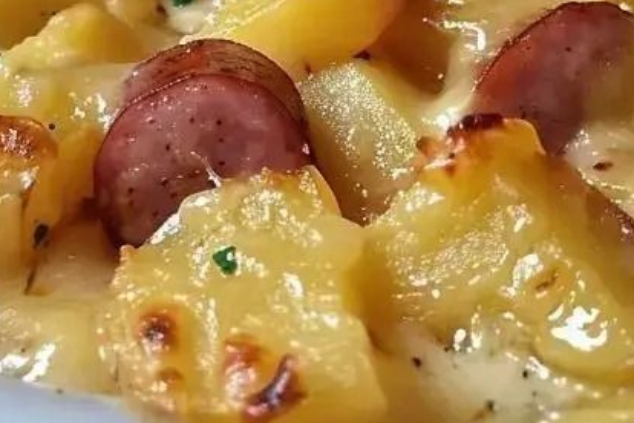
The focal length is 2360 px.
Q: What is the real-world size of the cooked sausage round at pixel (x=193, y=132) at its longest?
A: ~2.8 cm
